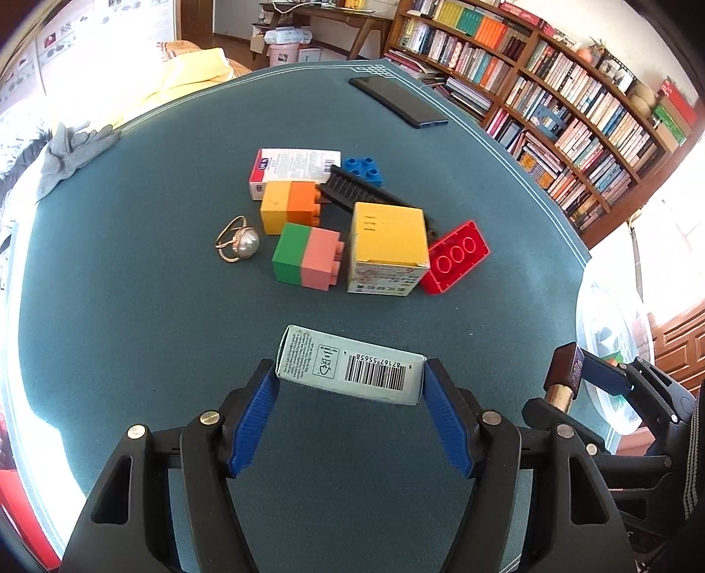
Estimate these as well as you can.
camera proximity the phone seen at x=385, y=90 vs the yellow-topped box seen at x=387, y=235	the yellow-topped box
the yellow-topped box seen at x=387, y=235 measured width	46mm
